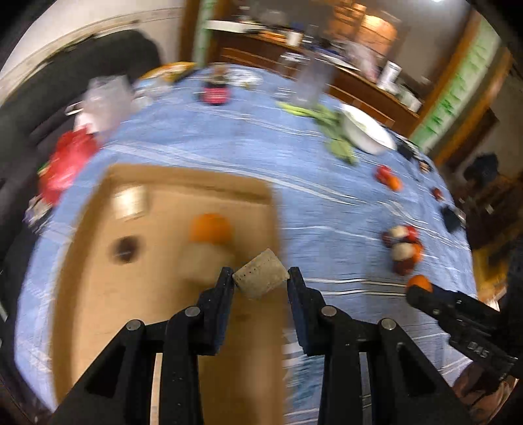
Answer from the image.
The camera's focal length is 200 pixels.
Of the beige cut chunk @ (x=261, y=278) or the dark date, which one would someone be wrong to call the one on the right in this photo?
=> the dark date
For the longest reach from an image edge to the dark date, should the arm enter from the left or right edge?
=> right
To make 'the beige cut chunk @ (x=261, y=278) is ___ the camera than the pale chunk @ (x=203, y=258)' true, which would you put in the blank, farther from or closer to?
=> closer to
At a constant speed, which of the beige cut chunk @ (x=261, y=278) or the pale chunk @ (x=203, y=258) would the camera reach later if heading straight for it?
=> the pale chunk
